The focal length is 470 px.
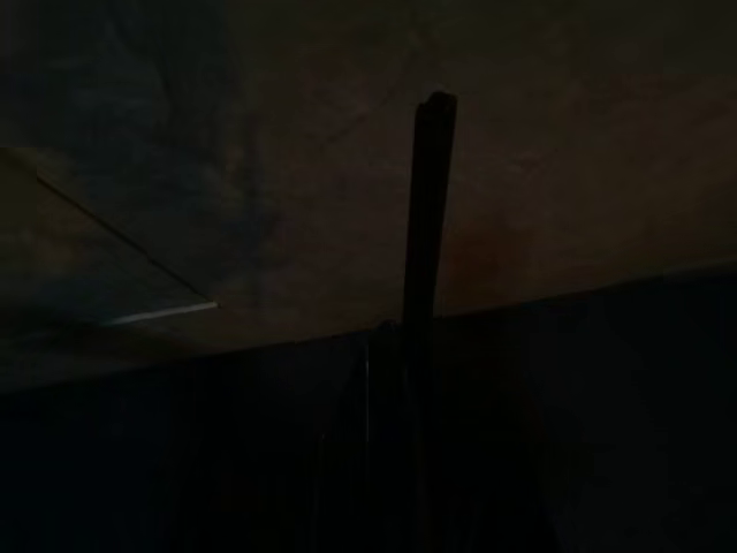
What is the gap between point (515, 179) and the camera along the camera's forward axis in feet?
0.89

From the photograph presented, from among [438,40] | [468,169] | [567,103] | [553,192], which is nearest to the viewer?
[438,40]

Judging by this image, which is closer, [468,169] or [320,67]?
[320,67]

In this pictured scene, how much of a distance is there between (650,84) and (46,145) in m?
0.25

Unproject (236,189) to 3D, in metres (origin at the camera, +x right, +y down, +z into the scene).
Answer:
(-0.063, -0.039, 0.226)

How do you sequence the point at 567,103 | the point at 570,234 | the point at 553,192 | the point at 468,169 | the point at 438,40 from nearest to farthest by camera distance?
1. the point at 438,40
2. the point at 567,103
3. the point at 468,169
4. the point at 553,192
5. the point at 570,234

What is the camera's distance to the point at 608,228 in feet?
1.29

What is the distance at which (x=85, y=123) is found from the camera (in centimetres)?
16.4

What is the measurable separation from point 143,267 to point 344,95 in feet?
0.66

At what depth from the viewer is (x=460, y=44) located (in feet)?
0.52

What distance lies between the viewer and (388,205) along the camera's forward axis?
0.906 feet

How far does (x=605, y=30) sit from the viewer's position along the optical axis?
0.545ft

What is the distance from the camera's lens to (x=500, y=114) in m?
0.20

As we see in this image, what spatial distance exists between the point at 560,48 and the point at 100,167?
187 mm

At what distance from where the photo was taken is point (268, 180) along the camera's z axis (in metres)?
0.22

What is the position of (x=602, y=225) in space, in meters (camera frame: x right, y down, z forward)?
(0.194, -0.037, 0.380)

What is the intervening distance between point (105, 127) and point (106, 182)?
0.136 ft

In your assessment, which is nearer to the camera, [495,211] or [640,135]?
[640,135]

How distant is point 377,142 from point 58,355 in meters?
0.50

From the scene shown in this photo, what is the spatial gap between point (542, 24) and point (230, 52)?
0.344 ft

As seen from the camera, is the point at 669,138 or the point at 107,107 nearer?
the point at 107,107

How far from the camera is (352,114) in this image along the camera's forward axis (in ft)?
0.61

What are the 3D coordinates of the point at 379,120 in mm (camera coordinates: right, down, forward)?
(5, -62, 192)
